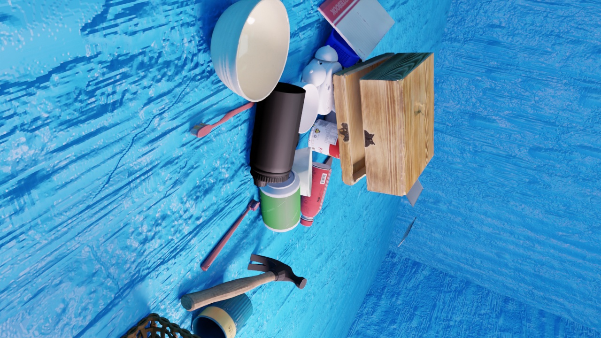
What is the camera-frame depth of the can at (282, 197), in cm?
94.5
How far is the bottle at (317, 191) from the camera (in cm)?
119.0
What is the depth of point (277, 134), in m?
0.780
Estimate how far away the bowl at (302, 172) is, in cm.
100.6
